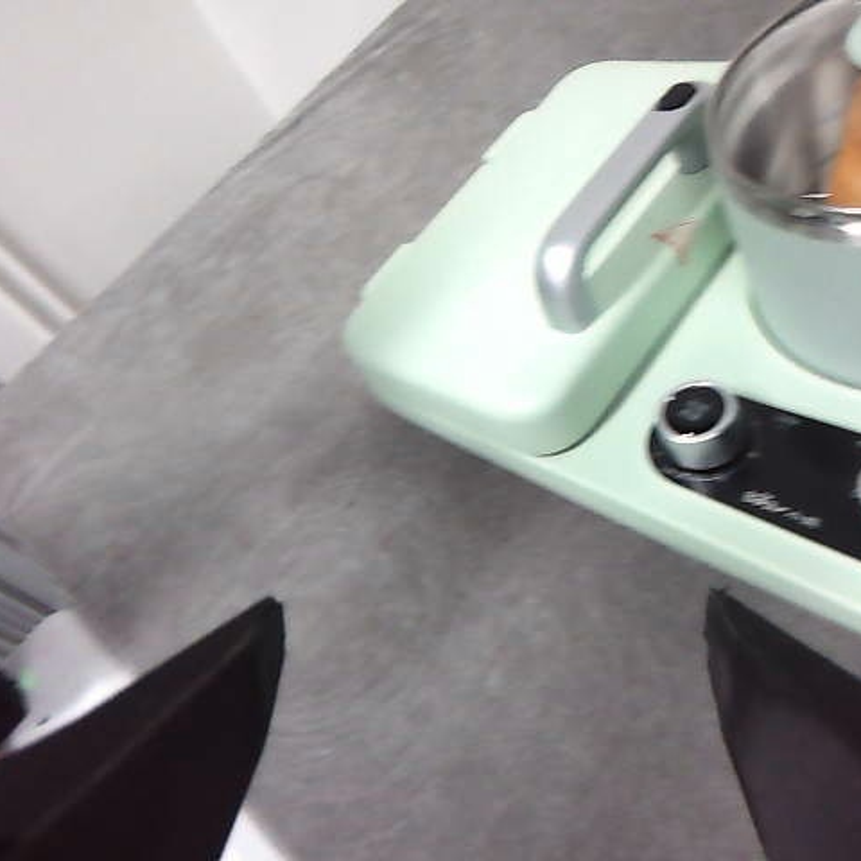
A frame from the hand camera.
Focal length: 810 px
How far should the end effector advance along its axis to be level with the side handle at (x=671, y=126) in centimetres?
28.6 cm

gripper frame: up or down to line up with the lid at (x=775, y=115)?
up

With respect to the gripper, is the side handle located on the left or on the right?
right

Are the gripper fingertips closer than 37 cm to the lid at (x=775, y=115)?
yes

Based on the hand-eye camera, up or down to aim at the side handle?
up

